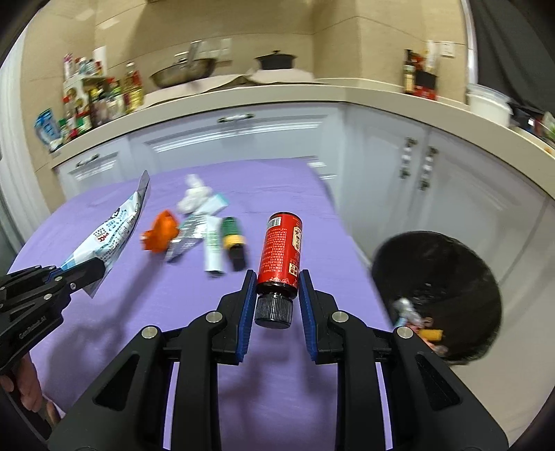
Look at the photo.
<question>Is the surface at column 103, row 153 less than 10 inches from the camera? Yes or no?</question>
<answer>no</answer>
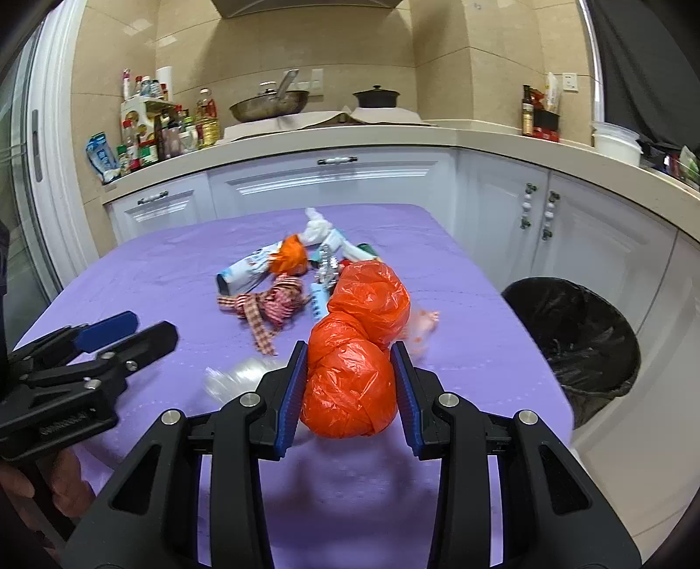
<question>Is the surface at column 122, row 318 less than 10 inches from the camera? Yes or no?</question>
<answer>yes</answer>
